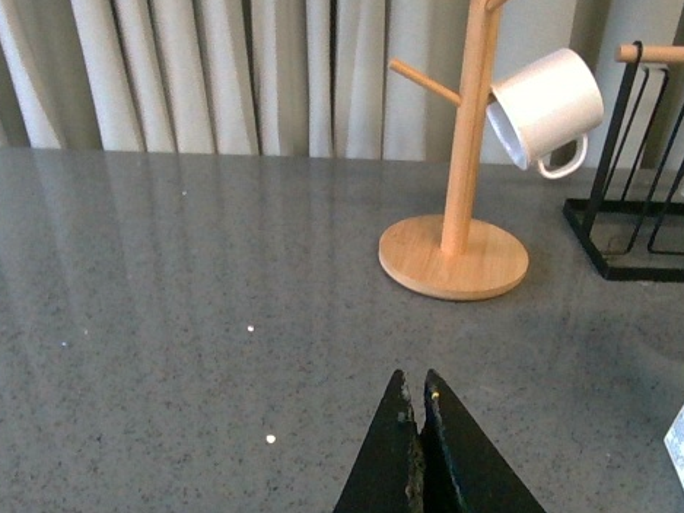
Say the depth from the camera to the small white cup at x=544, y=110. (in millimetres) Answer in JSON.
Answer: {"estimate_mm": 411}
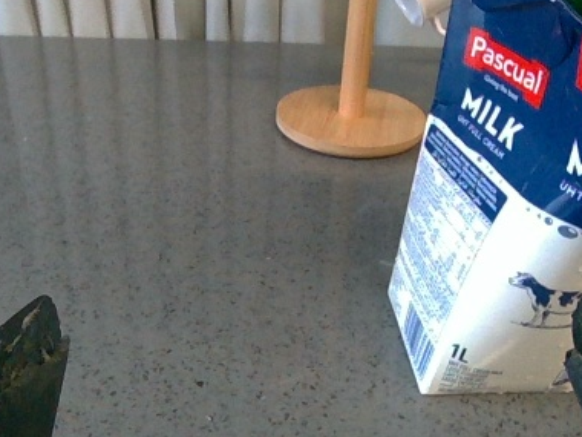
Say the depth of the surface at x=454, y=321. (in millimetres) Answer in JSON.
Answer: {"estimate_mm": 268}
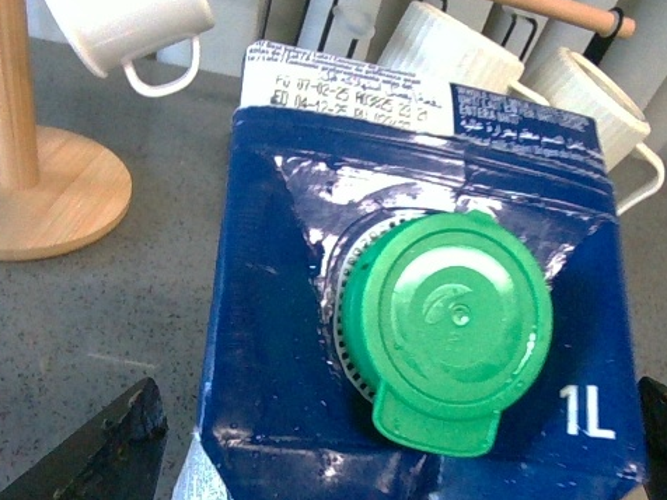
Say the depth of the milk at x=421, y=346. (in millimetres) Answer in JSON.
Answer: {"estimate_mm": 73}
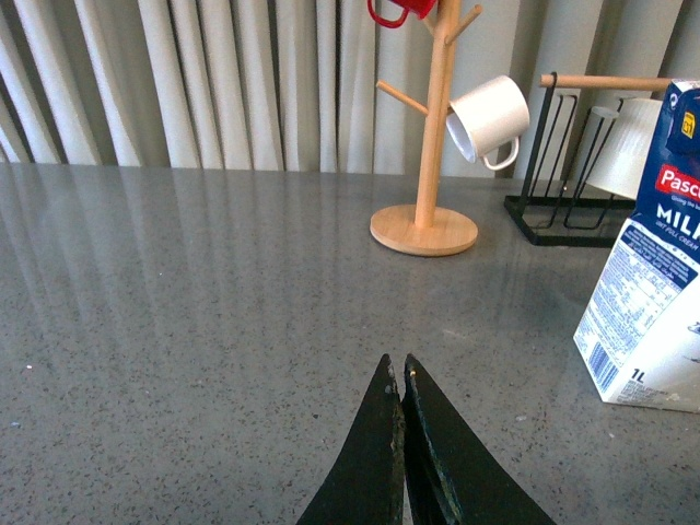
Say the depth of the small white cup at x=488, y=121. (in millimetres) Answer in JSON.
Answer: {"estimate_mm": 438}
